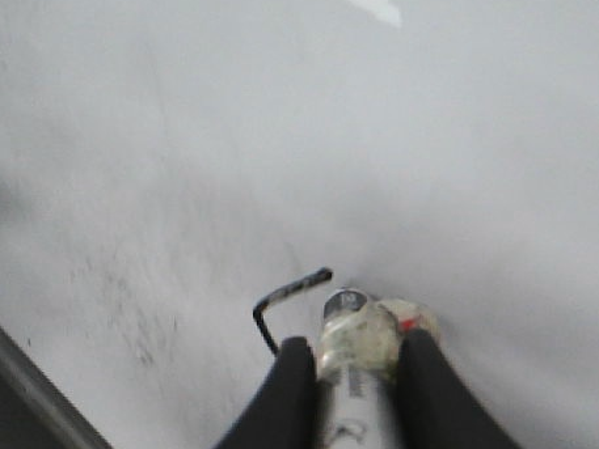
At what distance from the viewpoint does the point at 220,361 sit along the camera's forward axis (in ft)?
0.809

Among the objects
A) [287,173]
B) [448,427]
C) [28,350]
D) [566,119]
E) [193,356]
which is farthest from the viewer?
[28,350]

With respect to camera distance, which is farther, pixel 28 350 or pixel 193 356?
pixel 28 350

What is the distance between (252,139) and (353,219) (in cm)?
4.6

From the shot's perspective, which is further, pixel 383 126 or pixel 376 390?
pixel 383 126

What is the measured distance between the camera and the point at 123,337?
10.94 inches

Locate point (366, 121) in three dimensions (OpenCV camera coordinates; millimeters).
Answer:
(20, -31, 190)

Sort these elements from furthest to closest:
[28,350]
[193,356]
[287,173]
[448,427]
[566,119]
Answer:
[28,350]
[193,356]
[287,173]
[566,119]
[448,427]

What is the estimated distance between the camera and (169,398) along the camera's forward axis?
0.268m

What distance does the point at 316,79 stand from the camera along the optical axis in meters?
0.197

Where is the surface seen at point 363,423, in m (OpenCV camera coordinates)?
(0.008, 0.025, 0.083)

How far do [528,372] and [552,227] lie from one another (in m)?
0.042

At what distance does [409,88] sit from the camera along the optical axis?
0.180 metres

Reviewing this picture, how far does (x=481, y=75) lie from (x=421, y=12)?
0.025m

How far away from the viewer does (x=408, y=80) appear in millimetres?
179

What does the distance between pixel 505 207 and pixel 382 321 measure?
65 millimetres

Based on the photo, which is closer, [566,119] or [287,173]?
[566,119]

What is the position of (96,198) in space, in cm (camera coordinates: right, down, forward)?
(-8.3, -1.1, 27.1)

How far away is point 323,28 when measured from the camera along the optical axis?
192 millimetres

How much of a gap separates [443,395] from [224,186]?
15.3 cm

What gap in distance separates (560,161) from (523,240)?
0.077ft

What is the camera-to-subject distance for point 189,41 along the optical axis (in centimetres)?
22.4

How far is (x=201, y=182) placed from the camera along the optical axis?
9.25 inches
